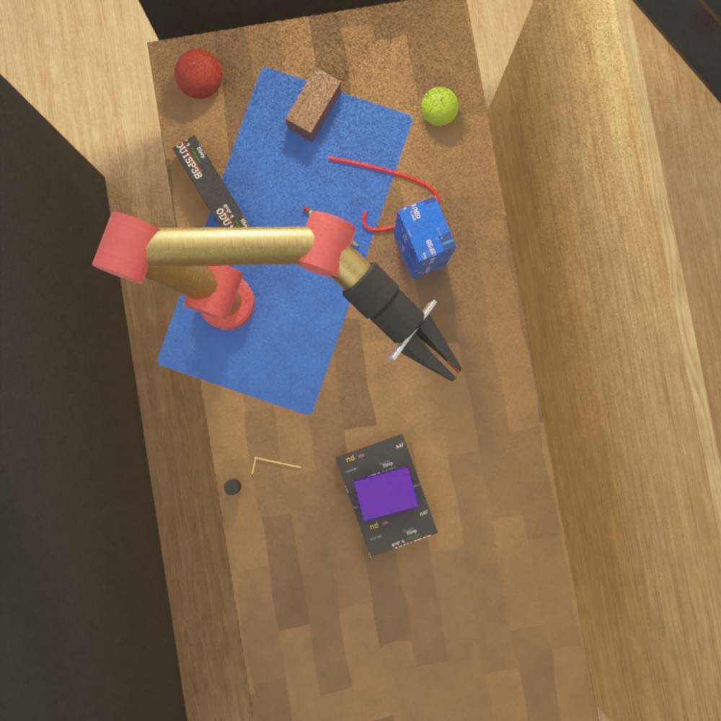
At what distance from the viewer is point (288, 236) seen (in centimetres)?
133.0

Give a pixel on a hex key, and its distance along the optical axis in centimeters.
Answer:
(272, 461), 158.6 centimeters

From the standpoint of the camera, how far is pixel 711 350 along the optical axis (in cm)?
236.8

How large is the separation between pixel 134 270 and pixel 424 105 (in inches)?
24.63

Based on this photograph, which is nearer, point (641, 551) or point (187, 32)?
point (641, 551)

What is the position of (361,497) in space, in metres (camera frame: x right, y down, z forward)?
(0.002, 0.230, 1.532)

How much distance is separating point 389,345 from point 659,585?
632 mm

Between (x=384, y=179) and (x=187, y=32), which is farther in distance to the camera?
(x=187, y=32)

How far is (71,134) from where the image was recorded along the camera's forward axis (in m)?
2.40

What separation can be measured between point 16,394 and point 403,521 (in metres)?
0.68

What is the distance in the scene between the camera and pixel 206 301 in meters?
1.41

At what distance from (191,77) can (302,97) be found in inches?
7.59

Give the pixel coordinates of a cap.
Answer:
(232, 487)

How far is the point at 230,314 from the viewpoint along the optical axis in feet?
5.12

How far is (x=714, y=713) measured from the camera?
1419 millimetres

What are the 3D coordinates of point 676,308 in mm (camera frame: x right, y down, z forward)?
(451, -74, 1298)

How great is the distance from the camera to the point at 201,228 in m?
1.30

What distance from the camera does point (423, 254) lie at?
1.44 metres

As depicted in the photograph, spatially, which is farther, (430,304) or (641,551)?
(641,551)
